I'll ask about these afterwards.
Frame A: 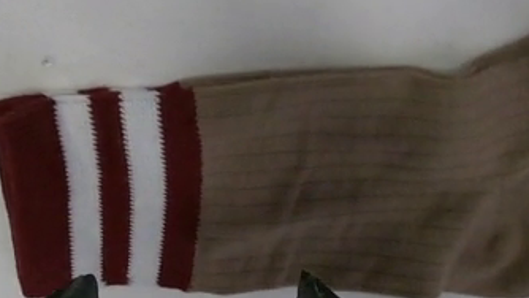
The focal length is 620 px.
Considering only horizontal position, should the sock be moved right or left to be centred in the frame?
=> left
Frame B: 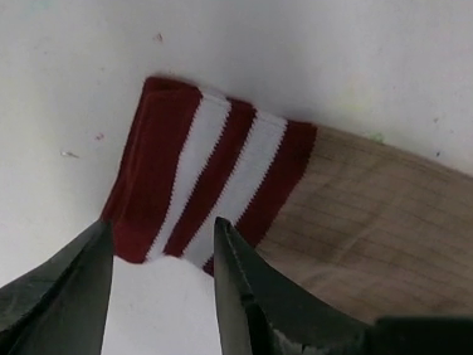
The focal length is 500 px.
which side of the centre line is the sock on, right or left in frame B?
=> right
